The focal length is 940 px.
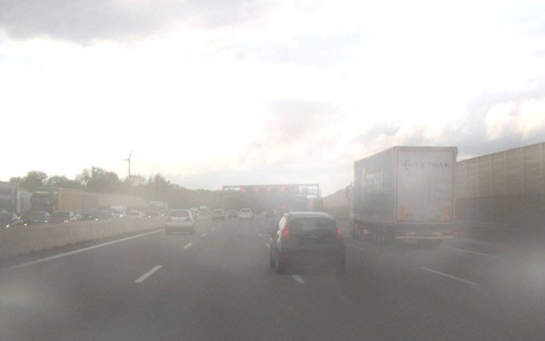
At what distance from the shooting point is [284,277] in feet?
69.4

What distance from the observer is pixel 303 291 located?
17683 mm

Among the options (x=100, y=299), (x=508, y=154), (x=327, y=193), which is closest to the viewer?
(x=100, y=299)

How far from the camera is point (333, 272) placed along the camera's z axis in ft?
76.5

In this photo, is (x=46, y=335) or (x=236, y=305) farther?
(x=236, y=305)

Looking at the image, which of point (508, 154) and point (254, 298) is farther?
point (508, 154)

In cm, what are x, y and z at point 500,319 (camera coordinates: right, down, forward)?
(325, 203, 1340)

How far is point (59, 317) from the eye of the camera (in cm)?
1308

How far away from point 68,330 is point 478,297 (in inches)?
324

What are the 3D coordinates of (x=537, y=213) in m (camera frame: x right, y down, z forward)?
(17.01, 2.62, 60.94)

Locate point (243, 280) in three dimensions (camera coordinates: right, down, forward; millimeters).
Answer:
(-633, 2319, 20774)

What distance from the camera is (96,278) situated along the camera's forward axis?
20.5 meters

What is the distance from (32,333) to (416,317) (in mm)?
5579

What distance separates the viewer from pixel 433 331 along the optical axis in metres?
11.9

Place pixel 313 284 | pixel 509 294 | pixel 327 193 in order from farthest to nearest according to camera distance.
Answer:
pixel 327 193 → pixel 313 284 → pixel 509 294

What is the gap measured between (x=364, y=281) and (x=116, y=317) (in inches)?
325

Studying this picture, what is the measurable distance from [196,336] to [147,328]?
0.83m

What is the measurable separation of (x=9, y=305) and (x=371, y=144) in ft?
81.8

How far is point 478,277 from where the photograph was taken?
22.1 m

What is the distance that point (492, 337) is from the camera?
447 inches

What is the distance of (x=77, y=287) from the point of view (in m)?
18.6

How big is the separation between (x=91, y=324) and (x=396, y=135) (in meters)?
26.4

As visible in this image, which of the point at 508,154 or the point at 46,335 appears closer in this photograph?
the point at 46,335
